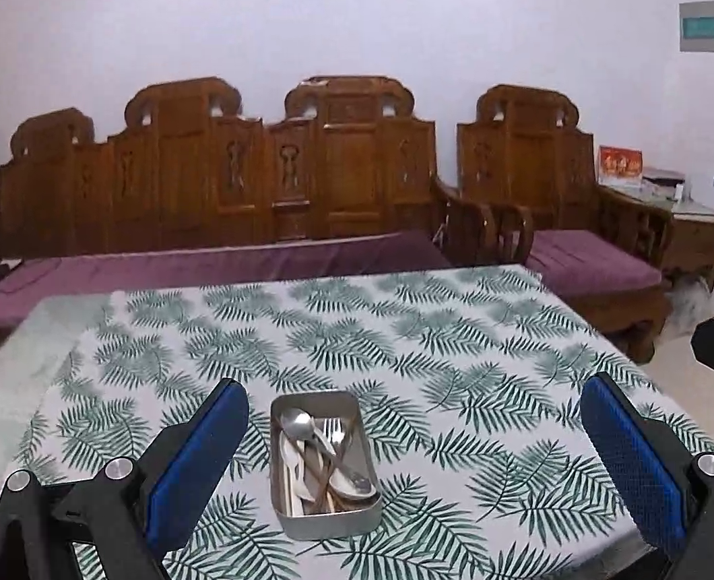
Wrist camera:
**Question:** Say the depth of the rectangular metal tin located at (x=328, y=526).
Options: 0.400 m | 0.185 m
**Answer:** 0.400 m

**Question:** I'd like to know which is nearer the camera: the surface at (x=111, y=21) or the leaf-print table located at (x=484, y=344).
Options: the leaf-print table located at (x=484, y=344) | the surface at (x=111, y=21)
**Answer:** the leaf-print table located at (x=484, y=344)

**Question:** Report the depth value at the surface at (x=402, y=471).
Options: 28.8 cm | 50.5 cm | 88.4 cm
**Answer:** 50.5 cm

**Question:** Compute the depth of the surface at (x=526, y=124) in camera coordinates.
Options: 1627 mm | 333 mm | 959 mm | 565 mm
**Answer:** 1627 mm

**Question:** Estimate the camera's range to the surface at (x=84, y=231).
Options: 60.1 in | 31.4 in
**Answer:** 60.1 in

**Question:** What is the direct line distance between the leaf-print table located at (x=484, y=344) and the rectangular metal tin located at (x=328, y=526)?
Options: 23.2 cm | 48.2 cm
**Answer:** 48.2 cm

